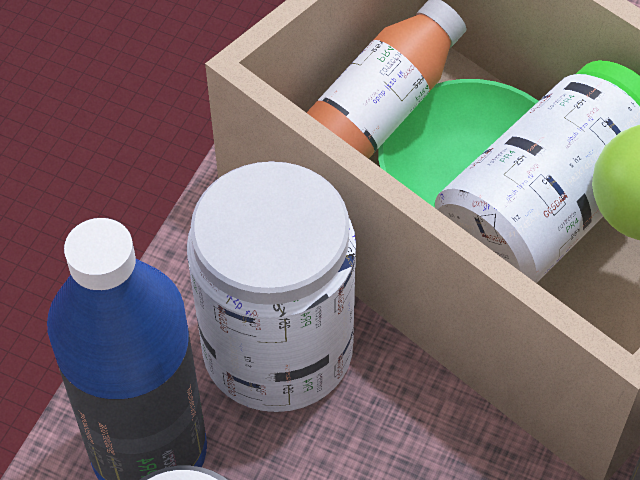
How far apart are the jar at pixel x=545, y=170 and the spot at x=295, y=179 in real space, point to point?
~14.0 centimeters
How far apart are the bottle at pixel x=389, y=78 and the spot at x=608, y=385 in real space, point to point?
~24.2 centimeters
How far apart are the spot at x=616, y=66 and the spot at x=220, y=242 in real space, point to point?
~26.2 centimeters
How far apart are the spot at x=634, y=1 and the spot at x=98, y=108 in real space, point to point?
~110.8 centimeters
I need to know which of the bottle at pixel x=389, y=78 and the spot at x=608, y=385 is farther from the camera.
The bottle at pixel x=389, y=78
Range to the spot at x=220, y=242?
~72.2 centimeters
Which is nearer in depth, the spot at x=634, y=1 or the spot at x=295, y=179?
The spot at x=295, y=179
Now determine: the spot at x=98, y=108 or the spot at x=616, y=66, which is farther from the camera?
The spot at x=98, y=108
